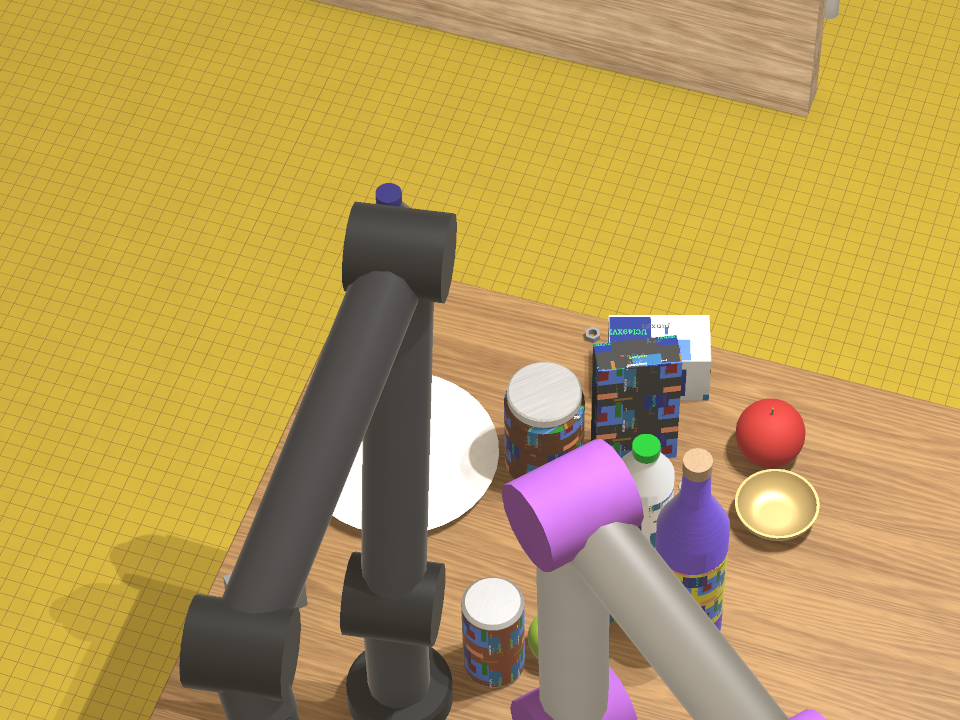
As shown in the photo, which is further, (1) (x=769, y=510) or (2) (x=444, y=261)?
(1) (x=769, y=510)

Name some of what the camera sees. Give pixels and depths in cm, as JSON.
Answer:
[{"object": "bowl", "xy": [777, 504], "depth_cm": 333.3}, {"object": "can", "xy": [493, 631], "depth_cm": 310.7}]

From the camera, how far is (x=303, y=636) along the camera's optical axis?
10.638 feet

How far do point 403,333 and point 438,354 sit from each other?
712mm

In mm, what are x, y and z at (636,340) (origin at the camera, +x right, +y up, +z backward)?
(170, 21, -3258)

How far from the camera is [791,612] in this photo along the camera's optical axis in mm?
3251

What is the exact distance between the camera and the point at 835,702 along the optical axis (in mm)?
3182

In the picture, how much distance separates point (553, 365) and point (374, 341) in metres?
0.585

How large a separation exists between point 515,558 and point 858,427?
0.427m

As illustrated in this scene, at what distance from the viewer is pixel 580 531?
2666 millimetres

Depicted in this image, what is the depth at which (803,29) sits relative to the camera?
14.943 feet

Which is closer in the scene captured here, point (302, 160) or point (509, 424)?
point (509, 424)

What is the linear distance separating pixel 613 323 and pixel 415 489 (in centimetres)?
55.4

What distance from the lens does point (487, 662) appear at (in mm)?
3156

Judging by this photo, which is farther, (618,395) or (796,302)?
(796,302)

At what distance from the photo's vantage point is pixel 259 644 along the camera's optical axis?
2.668 metres

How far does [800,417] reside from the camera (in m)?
3.342

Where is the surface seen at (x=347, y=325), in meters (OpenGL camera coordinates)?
(-0.121, 0.032, -2.744)
